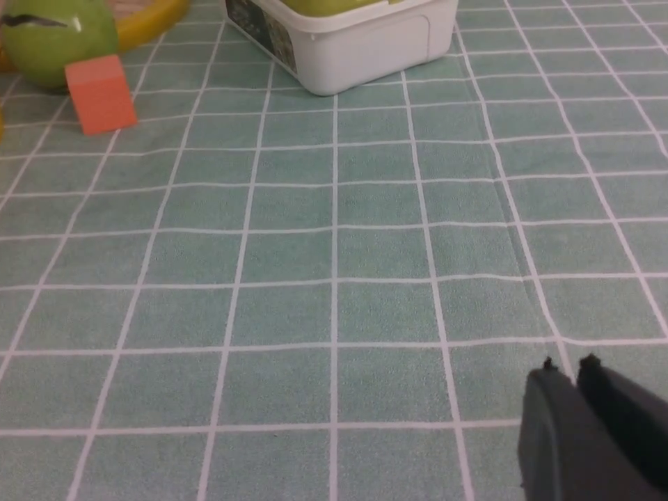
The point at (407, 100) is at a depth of 0.43 meters.
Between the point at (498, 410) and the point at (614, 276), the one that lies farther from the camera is the point at (614, 276).
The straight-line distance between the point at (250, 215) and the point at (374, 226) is 0.07 meters.
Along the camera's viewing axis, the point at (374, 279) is 0.31 meters out.
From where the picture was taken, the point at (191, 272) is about 0.32 meters away.
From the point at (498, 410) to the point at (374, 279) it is 0.09 meters.
